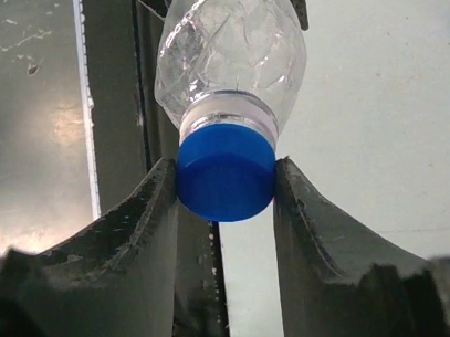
- Moving the blue cap at (227, 175) toward the bottle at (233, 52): up or down, as seen in the picture?
- up
- Is the width of the blue cap at (227, 175) under 1.2 centimeters?
- no
